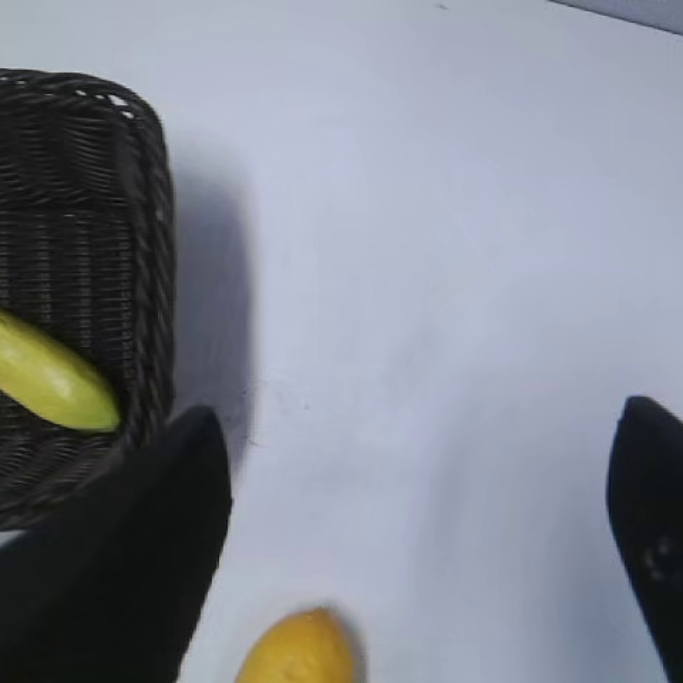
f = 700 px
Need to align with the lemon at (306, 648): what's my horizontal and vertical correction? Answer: About 5.6cm to the left and 21.8cm down.
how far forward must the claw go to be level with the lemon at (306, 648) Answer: 14.9cm along the approach axis.
